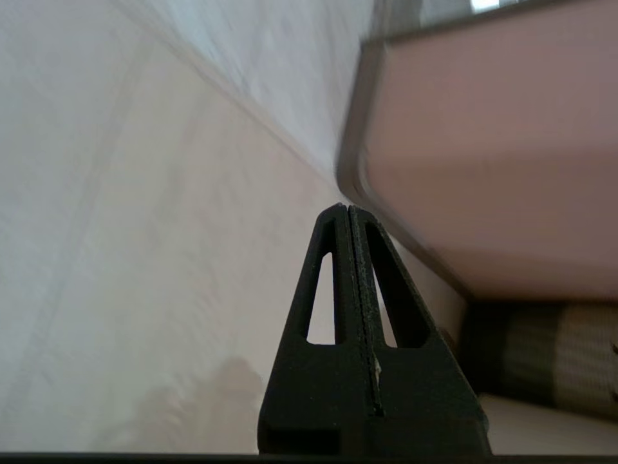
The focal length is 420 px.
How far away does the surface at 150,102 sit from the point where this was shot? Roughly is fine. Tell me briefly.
I'd estimate 34 cm.
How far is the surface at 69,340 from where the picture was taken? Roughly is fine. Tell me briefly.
Looks like 29 cm.
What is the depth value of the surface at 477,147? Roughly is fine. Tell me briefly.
Approximately 46 cm.
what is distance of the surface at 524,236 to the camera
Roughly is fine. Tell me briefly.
I'd estimate 60 cm.
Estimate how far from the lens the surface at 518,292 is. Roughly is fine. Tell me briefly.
That's 87 cm.
